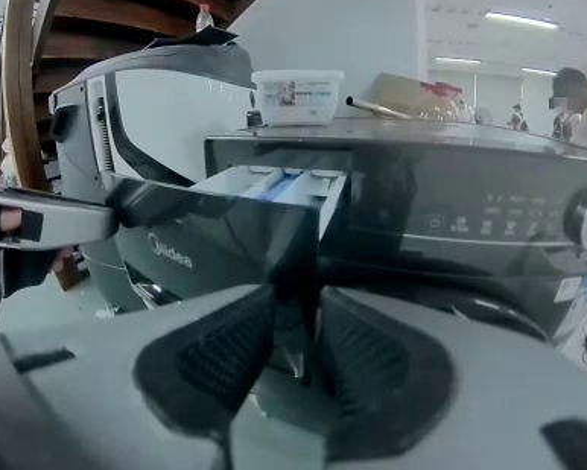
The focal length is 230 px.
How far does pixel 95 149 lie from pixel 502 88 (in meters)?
5.98

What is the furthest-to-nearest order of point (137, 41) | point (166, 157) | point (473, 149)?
point (137, 41) > point (166, 157) > point (473, 149)

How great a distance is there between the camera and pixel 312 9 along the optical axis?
41.49 inches

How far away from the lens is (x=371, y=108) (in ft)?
2.54

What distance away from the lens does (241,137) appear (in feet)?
0.86

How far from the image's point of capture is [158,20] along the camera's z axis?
0.88m

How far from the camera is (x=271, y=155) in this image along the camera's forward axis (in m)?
0.26

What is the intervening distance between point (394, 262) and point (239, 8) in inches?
74.43

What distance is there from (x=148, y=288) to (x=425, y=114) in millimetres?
1038

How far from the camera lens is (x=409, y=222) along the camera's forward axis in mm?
213

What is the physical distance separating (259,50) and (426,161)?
1686 mm

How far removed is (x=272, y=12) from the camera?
1105mm

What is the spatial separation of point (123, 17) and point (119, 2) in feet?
0.29

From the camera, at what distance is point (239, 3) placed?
1.08 meters

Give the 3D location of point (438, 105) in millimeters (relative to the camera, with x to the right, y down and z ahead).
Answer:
(598, -497, 728)

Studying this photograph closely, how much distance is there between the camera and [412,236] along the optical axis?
21.7cm

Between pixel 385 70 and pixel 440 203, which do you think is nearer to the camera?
pixel 440 203

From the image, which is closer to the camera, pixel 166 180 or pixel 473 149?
pixel 473 149

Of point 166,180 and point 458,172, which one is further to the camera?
point 166,180

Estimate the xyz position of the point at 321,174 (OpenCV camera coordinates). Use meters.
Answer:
(0.031, -0.066, 0.245)

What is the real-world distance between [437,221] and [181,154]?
20.22 inches

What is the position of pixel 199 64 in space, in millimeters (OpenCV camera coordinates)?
(-224, -378, 410)

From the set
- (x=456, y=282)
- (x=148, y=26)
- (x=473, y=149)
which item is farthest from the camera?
(x=148, y=26)
